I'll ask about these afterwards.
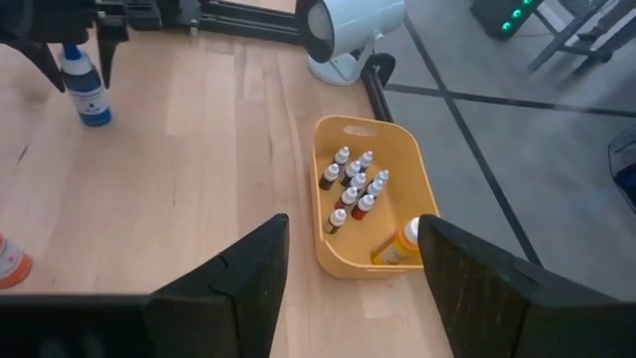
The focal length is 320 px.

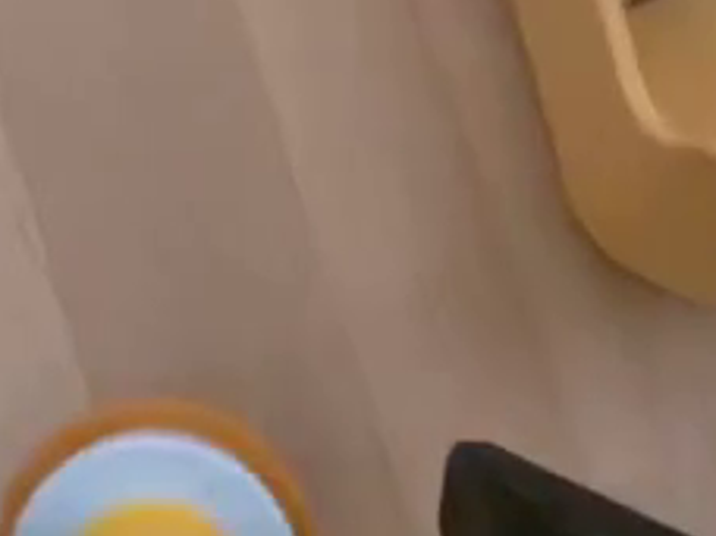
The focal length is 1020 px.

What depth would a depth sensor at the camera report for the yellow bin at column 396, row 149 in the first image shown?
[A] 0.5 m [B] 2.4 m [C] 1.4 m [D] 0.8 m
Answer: [A] 0.5 m
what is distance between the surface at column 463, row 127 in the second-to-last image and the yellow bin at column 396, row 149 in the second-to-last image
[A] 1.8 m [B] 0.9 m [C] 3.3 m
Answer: [A] 1.8 m
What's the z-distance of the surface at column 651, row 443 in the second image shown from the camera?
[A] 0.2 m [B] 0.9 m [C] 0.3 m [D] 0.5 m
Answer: [A] 0.2 m
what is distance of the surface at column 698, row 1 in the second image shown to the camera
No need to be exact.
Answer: 0.2 m.
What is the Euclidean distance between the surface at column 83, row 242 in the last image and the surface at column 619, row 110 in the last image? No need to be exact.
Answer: 0.1 m.
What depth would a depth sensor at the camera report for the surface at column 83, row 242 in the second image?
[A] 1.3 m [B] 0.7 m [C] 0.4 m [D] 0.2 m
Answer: [D] 0.2 m
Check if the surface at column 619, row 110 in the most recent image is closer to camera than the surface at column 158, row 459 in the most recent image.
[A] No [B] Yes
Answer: [A] No
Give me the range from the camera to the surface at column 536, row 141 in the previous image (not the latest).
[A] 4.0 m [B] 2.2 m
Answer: [B] 2.2 m
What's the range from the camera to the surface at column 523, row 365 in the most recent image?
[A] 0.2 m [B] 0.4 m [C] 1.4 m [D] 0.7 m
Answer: [A] 0.2 m
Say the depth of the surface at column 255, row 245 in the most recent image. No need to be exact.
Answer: 0.2 m.
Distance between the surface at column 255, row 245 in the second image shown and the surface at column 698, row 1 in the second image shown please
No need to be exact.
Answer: 0.1 m.
